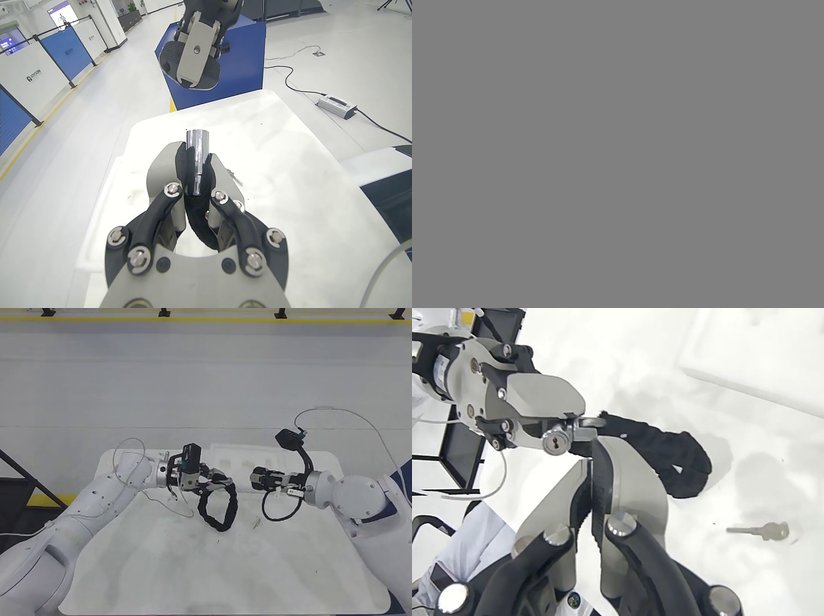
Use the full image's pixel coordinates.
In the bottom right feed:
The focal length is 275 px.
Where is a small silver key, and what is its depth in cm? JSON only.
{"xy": [760, 530], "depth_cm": 32.2}
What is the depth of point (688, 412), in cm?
38.9
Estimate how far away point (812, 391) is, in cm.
27.0
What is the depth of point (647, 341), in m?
0.436
